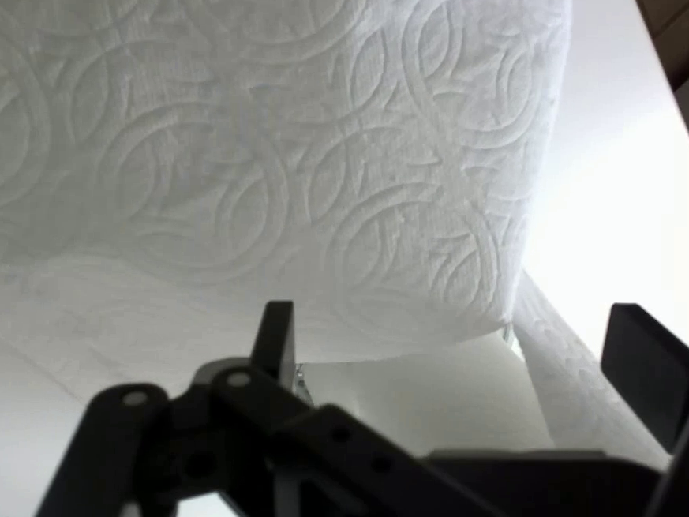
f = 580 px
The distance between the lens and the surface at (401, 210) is 19 centimetres.
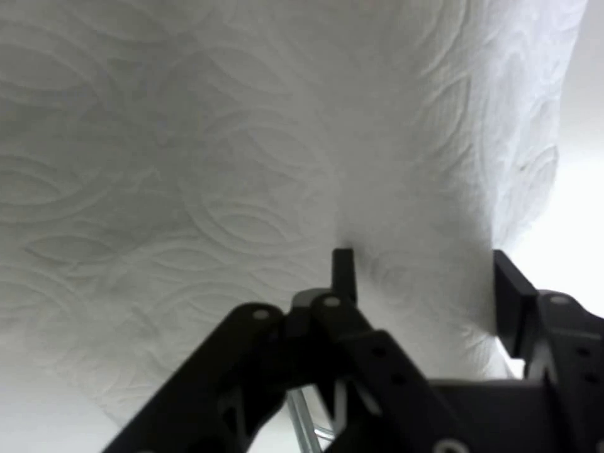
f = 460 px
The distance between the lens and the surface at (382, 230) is 17 centimetres.
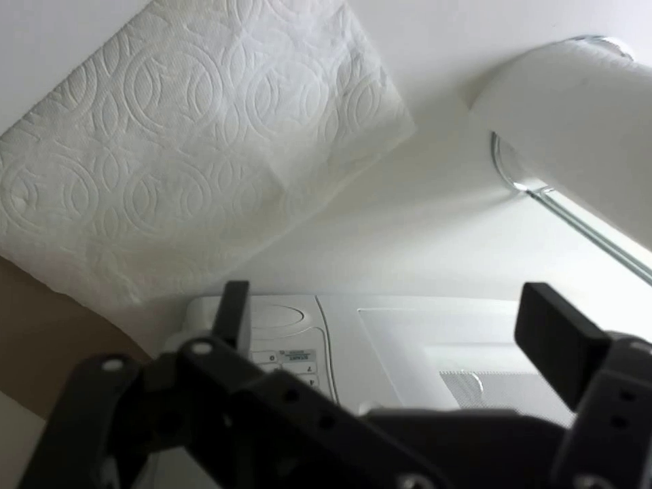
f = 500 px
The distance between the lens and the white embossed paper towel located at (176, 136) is 32 centimetres.
